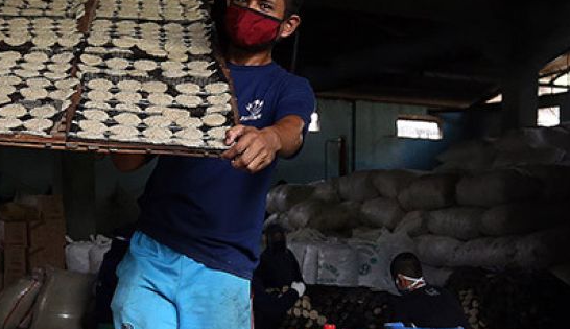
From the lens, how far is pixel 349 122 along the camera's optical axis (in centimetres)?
1896

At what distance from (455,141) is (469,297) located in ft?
48.5

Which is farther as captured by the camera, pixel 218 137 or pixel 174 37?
pixel 174 37

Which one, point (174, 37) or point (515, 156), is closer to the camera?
point (174, 37)

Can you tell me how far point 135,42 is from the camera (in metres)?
2.89

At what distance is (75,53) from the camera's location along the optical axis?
2772 millimetres

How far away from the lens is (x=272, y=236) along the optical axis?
6.68 meters

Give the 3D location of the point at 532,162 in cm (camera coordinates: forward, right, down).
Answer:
(788, 220, -1)

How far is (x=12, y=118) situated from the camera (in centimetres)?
225

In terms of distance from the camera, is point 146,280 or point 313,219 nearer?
point 146,280

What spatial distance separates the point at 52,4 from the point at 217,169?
3.19ft

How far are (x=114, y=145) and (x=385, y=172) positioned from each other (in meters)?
6.39

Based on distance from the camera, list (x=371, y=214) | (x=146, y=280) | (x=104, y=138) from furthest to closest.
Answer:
(x=371, y=214), (x=146, y=280), (x=104, y=138)

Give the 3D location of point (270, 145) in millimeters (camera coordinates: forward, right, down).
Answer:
(2362, -40, -51)

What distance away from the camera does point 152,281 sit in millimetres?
2646

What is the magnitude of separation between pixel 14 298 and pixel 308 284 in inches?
105

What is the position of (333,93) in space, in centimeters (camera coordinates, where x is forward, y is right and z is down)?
(1865, 102, -151)

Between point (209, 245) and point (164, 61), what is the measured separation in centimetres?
63

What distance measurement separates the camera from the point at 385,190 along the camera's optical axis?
26.9 feet

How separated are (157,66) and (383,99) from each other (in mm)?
16990

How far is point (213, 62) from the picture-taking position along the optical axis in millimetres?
2782

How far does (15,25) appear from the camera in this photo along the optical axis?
2.89 metres

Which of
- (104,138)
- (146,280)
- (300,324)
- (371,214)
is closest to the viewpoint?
(104,138)
